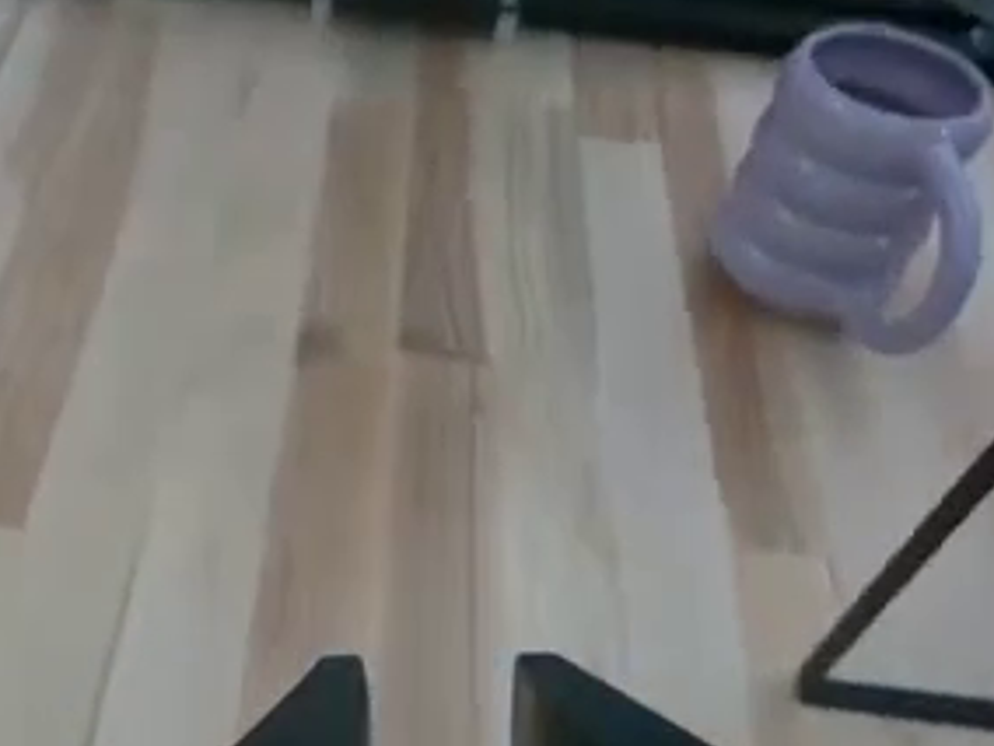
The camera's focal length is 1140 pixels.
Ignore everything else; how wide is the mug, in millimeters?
99
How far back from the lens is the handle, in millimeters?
463
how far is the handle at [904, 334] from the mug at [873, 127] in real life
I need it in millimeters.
83
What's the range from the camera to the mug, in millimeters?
442
